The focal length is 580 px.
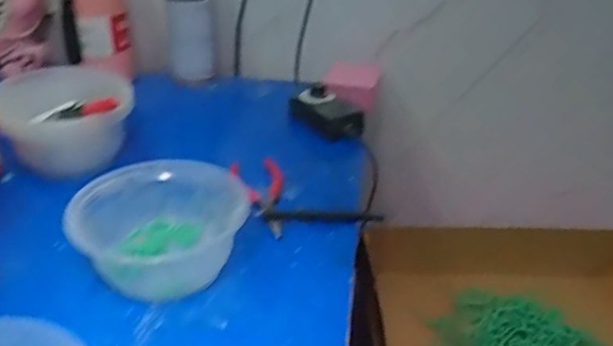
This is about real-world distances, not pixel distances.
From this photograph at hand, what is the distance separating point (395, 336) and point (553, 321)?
0.205 meters

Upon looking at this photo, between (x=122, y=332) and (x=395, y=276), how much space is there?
523 millimetres

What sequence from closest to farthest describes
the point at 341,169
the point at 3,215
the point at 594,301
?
the point at 3,215
the point at 341,169
the point at 594,301

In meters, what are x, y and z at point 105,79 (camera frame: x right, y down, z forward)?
(-0.212, -0.099, 0.604)

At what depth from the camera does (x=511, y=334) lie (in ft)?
2.471

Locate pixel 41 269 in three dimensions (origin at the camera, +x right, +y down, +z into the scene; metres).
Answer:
(-0.216, 0.079, 0.463)

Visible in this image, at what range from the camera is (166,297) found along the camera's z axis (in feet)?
1.434

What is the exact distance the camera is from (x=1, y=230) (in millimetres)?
502

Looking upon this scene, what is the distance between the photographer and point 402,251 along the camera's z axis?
33.82 inches

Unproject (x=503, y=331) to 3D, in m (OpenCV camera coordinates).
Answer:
(0.255, 0.205, 0.755)

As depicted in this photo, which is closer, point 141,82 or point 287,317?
point 287,317

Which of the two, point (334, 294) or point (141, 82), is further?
point (141, 82)

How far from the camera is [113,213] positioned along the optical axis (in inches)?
19.15

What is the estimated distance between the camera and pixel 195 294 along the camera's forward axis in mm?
446

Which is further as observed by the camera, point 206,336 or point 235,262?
point 235,262

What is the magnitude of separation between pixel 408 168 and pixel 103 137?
57.7 cm

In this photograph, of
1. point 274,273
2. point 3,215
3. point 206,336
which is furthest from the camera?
point 3,215

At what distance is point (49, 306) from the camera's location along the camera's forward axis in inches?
17.01

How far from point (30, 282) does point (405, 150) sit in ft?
2.188

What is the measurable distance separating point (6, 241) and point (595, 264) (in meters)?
0.734

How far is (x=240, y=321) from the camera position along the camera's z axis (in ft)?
1.388

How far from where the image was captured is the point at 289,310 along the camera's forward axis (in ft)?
1.429
